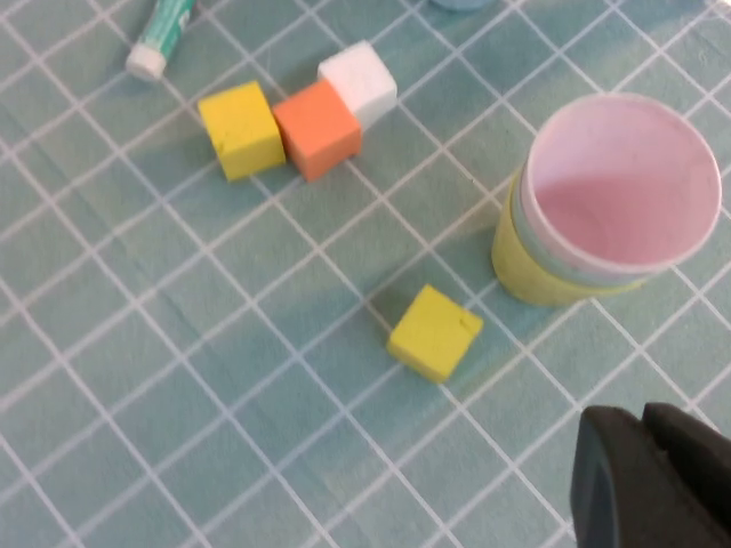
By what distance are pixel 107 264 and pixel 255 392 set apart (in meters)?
0.107

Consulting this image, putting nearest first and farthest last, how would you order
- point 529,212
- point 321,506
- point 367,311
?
point 529,212
point 321,506
point 367,311

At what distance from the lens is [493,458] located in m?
0.360

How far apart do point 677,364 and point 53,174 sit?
0.359 m

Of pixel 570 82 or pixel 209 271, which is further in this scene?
pixel 570 82

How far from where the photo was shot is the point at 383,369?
14.58 inches

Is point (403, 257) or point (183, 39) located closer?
point (403, 257)

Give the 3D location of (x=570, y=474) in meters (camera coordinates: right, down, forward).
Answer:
(0.104, 0.099, 0.359)

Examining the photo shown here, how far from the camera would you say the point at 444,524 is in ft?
1.152

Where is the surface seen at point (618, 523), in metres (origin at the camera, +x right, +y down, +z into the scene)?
(0.029, 0.028, 0.081)

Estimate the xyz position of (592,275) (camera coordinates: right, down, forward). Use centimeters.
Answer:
(9.0, -0.2, 28.0)

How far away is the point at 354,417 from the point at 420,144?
0.161 meters

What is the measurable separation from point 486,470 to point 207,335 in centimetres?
16.2

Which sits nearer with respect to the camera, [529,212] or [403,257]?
[529,212]

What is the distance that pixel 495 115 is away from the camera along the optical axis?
41.0cm

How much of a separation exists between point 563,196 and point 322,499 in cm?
19.9

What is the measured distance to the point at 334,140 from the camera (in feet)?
1.194

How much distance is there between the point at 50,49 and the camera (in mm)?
412

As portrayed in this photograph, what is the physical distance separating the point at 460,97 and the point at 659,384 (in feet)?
0.644

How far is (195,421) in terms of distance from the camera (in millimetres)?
360

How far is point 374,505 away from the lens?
353 mm

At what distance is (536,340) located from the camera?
1.236 feet

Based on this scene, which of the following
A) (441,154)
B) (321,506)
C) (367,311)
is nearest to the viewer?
(321,506)
